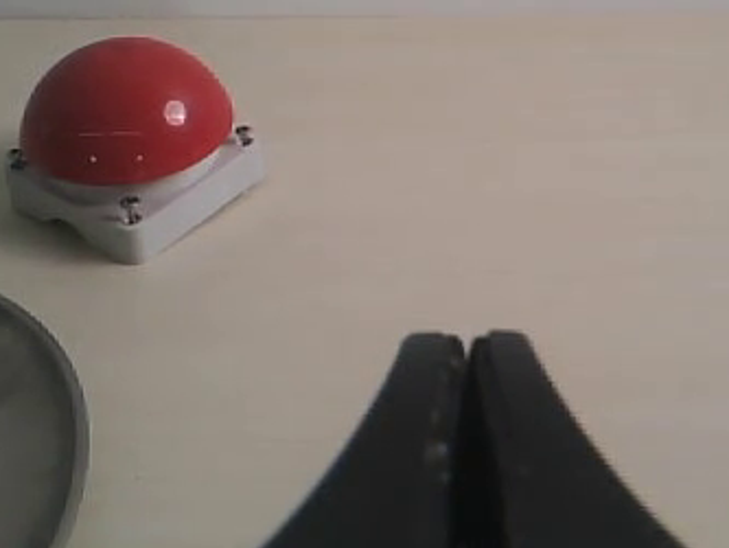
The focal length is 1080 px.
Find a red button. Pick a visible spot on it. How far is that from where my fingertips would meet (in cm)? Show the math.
Where the fingertips would meet: pixel (456, 401), depth ≈ 12.0 cm
Red button: pixel (125, 110), depth ≈ 44.1 cm
Forward = object depth − fingertip depth = 44.1 − 12.0 = 32.1 cm
Right of the fingertips ≈ -13.6 cm
Down from the fingertips ≈ -3.3 cm
Straight-line distance = √(forward² + right² + down²) = √(32.1² + (-13.6)² + (-3.3)²) = 35.0 cm
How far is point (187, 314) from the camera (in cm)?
42.4
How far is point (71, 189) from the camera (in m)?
0.45
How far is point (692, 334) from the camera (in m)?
0.41
